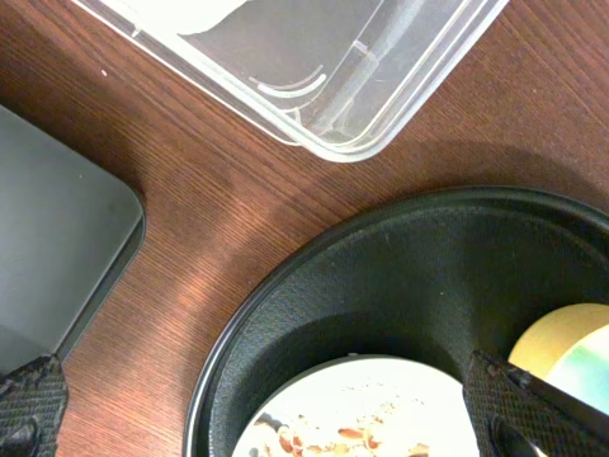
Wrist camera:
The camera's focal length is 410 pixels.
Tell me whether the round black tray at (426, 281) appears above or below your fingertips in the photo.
above
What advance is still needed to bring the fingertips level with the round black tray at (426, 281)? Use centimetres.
15.9
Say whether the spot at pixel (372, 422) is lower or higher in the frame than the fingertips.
lower
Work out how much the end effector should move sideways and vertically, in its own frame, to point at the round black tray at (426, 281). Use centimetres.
10.5 to the right, then 7.8 down
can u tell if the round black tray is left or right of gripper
right
